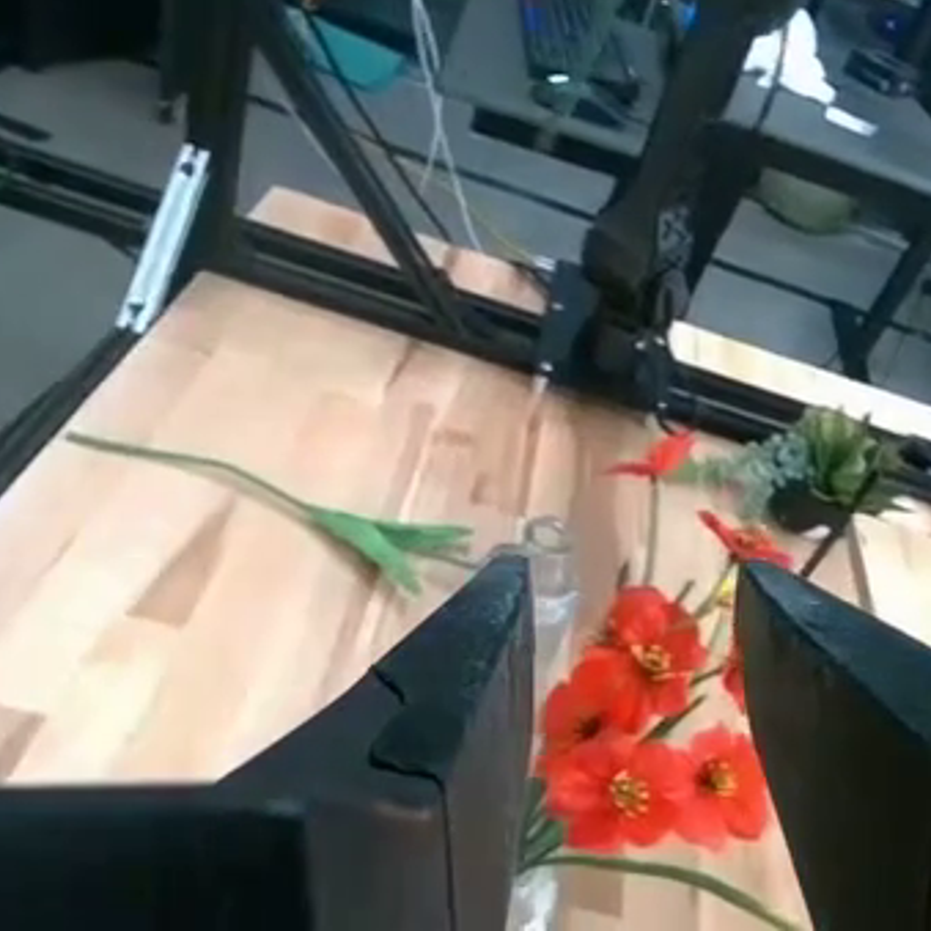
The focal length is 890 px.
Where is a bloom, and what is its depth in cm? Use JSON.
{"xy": [616, 781], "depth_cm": 24.6}
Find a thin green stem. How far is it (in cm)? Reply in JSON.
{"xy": [690, 874], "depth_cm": 48.6}
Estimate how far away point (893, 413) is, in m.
0.948
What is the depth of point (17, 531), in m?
0.514
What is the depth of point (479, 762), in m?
0.070
